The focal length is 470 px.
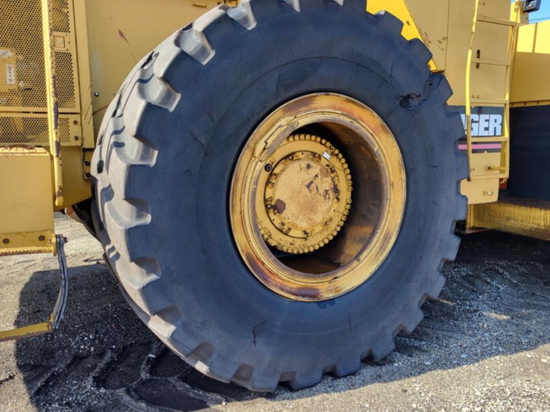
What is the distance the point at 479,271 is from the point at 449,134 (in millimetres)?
2011

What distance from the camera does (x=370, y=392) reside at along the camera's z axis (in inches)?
88.9

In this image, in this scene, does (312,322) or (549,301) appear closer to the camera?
(312,322)

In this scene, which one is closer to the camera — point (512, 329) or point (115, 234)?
point (115, 234)

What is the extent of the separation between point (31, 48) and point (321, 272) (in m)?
1.90

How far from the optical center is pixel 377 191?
8.24 feet

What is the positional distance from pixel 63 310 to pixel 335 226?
4.53 feet

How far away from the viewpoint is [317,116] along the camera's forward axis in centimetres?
226

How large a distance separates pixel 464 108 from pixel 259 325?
231cm

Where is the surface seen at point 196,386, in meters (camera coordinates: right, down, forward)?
(-0.39, 0.89, 2.32)

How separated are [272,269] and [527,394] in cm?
138

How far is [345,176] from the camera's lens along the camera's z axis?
2.56 m

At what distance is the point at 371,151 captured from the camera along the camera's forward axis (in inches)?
95.5

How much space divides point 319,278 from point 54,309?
3.91 feet

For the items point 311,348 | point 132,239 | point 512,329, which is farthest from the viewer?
point 512,329

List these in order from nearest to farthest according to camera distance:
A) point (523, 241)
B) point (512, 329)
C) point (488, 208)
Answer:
point (512, 329), point (488, 208), point (523, 241)

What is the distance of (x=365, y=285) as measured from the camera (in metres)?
2.43

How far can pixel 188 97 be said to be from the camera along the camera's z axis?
193 cm

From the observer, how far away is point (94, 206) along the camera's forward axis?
2252 mm

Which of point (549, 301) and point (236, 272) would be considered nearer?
point (236, 272)

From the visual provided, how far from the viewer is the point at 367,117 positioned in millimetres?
2384

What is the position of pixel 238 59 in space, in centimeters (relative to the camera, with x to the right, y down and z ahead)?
(-16, -63, 201)

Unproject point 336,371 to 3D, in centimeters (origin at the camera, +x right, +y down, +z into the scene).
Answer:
(31, 83, 235)
